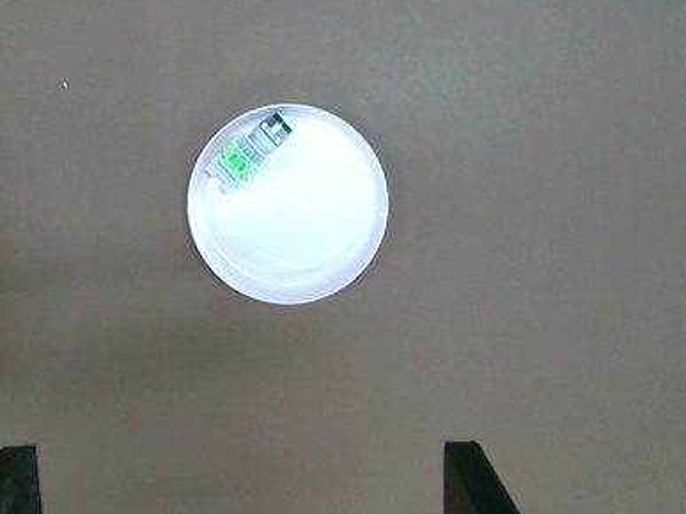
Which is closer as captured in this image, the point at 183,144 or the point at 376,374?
the point at 183,144

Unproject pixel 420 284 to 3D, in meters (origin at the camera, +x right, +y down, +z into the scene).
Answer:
(0.072, 0.025, 0.664)

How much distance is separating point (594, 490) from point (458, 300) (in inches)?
9.19

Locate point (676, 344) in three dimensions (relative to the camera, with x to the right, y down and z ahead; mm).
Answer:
(317, 83, 688)

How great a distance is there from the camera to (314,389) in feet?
2.208

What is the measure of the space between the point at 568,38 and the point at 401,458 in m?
0.429

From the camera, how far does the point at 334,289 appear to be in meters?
0.644

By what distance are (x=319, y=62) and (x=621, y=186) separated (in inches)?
12.03

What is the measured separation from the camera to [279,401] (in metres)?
0.673

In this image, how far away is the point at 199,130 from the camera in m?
0.628

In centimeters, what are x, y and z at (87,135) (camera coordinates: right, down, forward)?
(-24.0, -11.4, 62.2)

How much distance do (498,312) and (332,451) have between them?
0.687 ft

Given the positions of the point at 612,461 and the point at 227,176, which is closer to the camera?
the point at 227,176

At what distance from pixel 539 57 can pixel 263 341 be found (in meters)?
0.371

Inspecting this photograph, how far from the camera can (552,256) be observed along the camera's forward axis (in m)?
0.667

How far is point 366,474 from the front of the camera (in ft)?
2.263

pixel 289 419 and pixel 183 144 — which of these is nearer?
pixel 183 144

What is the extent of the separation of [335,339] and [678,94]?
393 mm

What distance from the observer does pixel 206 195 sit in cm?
63.1

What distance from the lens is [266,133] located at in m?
0.605

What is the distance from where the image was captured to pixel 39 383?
65.6 centimetres
